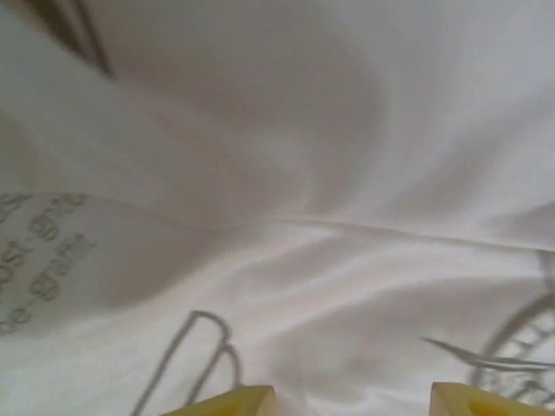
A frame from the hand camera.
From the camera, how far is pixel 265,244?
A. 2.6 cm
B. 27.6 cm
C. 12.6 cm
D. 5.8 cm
C
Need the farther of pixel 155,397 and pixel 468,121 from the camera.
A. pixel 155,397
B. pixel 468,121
A
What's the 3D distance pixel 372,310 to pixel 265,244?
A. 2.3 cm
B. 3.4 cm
B
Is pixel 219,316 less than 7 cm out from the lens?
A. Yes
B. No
B
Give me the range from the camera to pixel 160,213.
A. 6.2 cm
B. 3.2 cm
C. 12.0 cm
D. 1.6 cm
C
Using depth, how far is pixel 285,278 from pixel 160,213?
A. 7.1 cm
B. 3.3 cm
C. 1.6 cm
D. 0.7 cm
B
